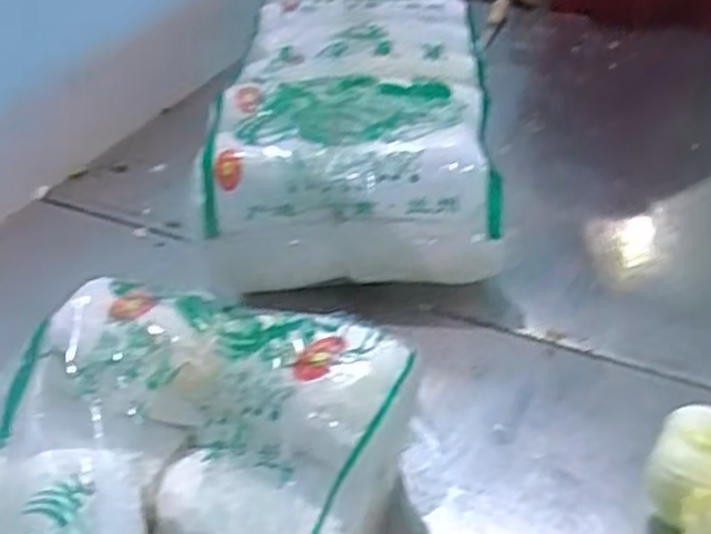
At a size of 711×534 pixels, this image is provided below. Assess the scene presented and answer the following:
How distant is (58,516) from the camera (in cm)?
58.0

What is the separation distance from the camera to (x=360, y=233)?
0.917 metres

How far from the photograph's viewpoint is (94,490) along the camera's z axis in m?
0.609

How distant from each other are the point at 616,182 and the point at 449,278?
303 millimetres

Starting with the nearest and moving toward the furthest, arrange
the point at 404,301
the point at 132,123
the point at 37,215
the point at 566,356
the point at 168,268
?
the point at 566,356
the point at 404,301
the point at 168,268
the point at 37,215
the point at 132,123

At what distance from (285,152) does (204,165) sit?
8.6cm

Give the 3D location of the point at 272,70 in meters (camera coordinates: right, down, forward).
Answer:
(-0.101, -0.239, 1.050)

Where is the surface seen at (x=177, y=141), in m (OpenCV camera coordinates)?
(-0.265, -0.187, 1.279)

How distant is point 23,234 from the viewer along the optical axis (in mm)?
1235

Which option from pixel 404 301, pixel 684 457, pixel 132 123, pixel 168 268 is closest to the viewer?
pixel 684 457

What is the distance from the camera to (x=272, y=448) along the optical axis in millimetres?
612

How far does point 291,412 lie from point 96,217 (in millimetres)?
706

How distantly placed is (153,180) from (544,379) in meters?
0.695

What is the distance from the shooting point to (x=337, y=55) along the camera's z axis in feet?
3.337

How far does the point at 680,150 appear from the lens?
1131 millimetres

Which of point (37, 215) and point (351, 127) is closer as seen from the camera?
point (351, 127)

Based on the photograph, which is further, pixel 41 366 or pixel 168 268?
pixel 168 268

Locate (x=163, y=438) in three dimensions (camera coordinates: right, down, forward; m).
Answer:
(-0.161, 0.143, 0.719)

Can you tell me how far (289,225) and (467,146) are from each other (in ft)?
0.695

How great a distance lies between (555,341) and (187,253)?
1.534 feet

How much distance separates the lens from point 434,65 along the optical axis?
0.987 m

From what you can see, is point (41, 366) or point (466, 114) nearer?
point (41, 366)

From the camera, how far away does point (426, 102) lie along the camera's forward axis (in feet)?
2.936
